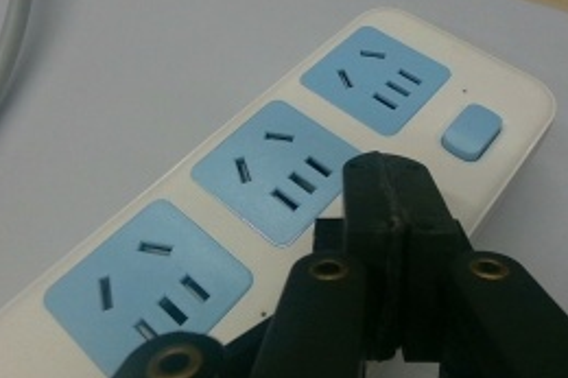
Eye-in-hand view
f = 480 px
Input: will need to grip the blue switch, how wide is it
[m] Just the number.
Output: 0.012
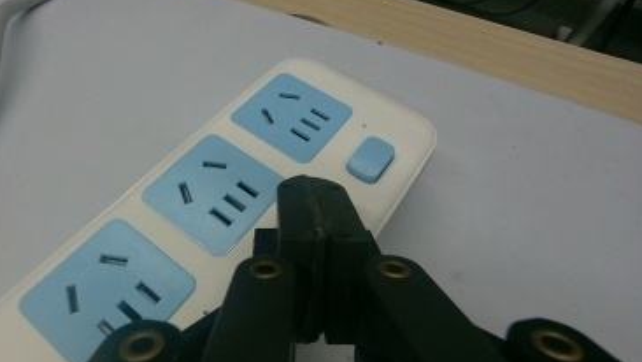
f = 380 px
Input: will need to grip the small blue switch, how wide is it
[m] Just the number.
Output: 0.011
